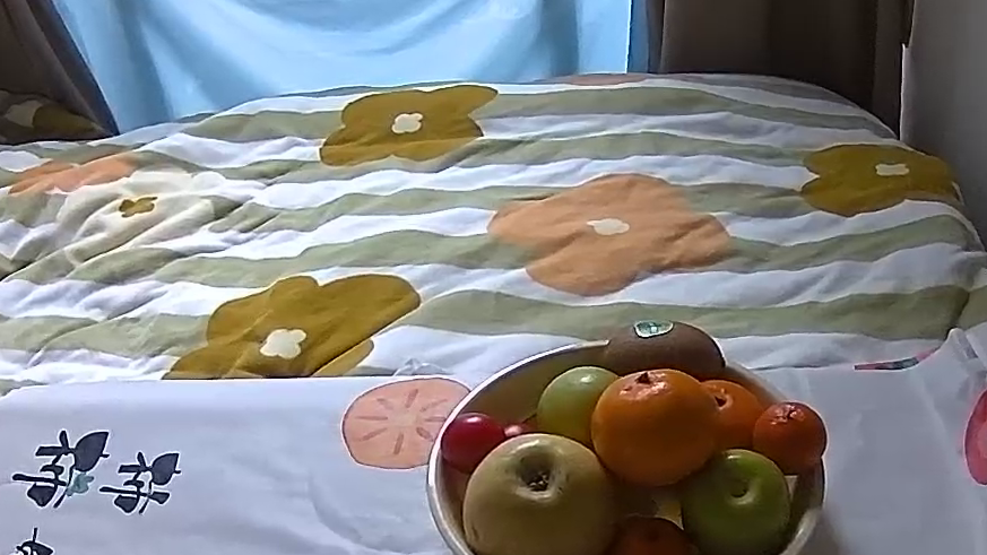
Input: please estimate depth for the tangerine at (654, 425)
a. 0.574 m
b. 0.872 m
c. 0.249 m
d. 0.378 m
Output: d
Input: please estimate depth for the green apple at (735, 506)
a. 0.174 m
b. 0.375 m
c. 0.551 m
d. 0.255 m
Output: b
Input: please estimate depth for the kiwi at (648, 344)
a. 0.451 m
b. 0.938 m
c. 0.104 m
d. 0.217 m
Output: a
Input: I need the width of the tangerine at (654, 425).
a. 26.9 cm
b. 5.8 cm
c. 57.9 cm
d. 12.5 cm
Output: b
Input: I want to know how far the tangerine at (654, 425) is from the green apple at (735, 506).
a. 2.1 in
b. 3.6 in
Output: a
